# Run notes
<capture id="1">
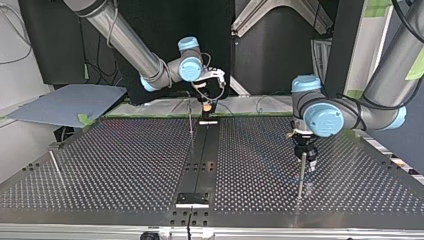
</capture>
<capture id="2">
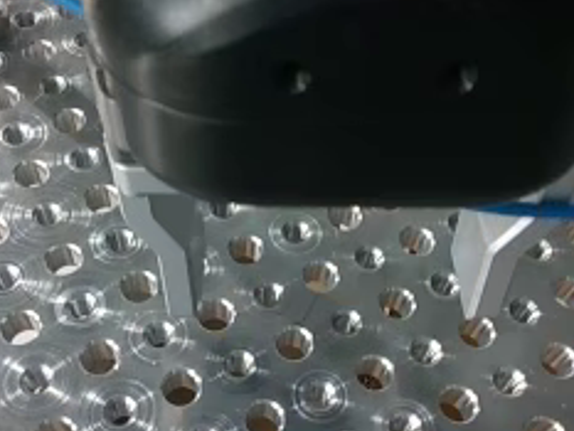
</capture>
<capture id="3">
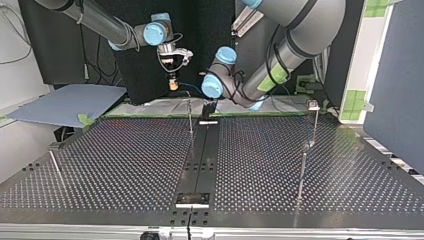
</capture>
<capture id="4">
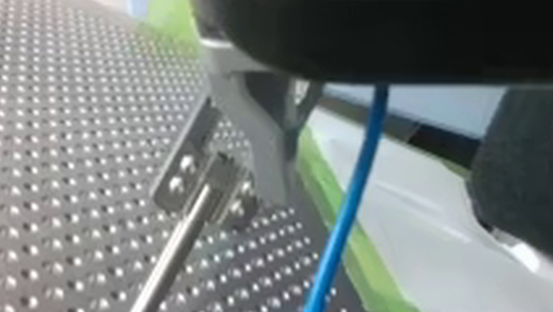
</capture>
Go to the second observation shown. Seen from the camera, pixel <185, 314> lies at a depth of 16.2 centimetres.
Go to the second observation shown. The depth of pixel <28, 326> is 17.2 centimetres.
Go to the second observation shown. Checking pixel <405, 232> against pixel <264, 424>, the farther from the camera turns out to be pixel <405, 232>.
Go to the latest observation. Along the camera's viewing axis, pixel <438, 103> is 108.1 centimetres out.
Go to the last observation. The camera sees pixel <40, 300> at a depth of 35.0 centimetres.
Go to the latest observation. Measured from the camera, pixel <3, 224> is 39.1 centimetres away.
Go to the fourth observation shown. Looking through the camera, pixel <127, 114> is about 59.5 centimetres away.
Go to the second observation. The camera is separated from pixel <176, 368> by 16.9 centimetres.
